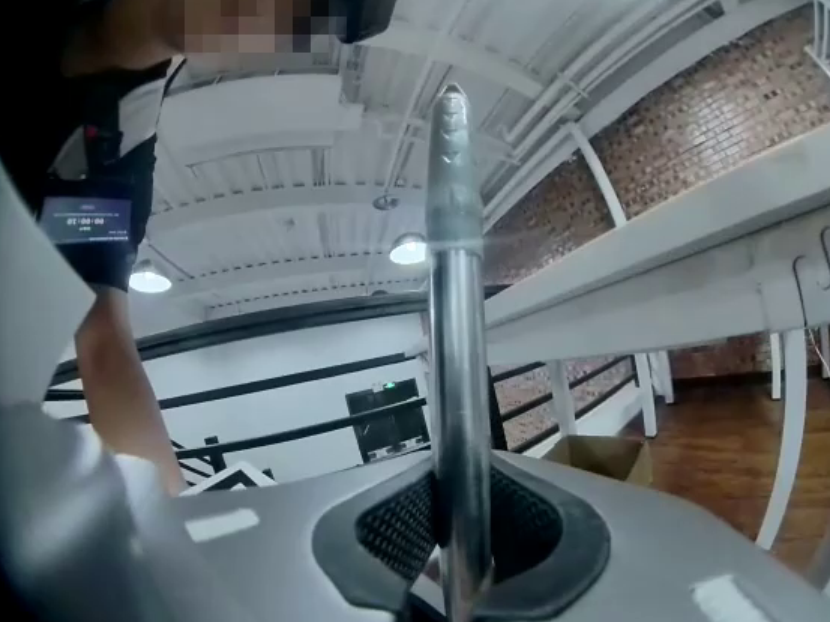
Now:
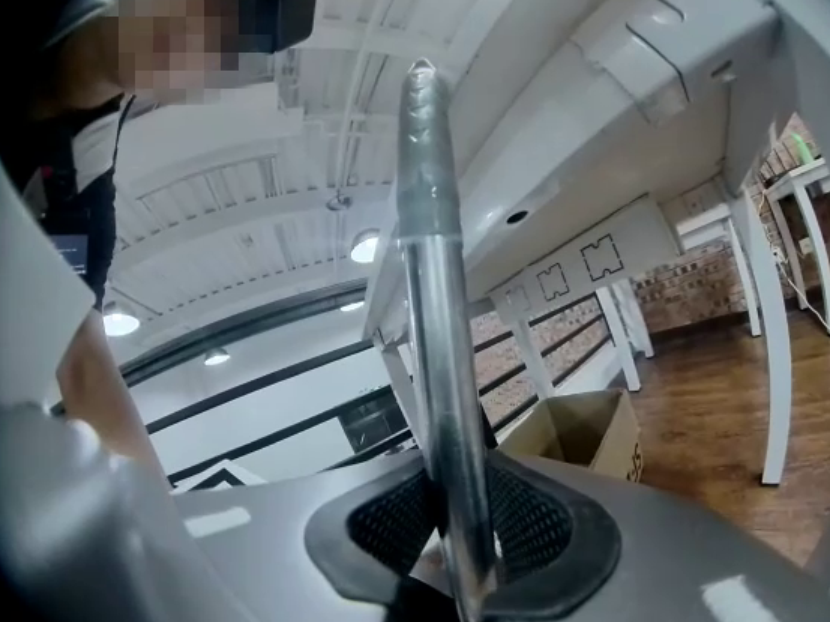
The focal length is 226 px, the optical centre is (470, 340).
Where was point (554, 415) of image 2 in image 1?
[573, 451]
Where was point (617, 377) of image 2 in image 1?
[635, 418]
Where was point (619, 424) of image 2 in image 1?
[636, 474]
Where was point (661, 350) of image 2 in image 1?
[681, 398]
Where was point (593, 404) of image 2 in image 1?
[612, 449]
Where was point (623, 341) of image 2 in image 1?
[647, 383]
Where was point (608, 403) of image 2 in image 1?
[627, 451]
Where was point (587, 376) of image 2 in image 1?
[608, 412]
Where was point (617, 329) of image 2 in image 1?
[643, 369]
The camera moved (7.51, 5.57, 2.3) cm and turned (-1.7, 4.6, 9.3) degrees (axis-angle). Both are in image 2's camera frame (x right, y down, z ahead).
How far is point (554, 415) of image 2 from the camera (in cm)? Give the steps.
Match in image 1: (573, 451)
Lens distortion: too large to triangulate
Depth ≈ 75.8 cm
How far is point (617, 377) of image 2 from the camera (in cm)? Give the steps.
Match in image 1: (635, 418)
Lens distortion: too large to triangulate
Depth ≈ 124.7 cm
